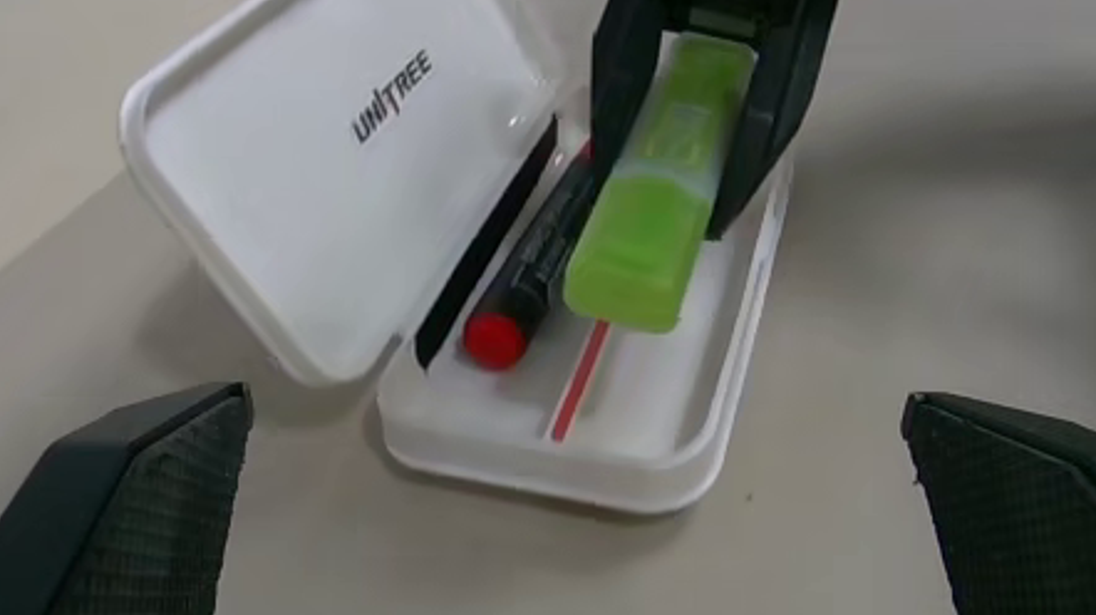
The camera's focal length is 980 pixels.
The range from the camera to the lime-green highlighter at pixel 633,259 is 0.21 metres.
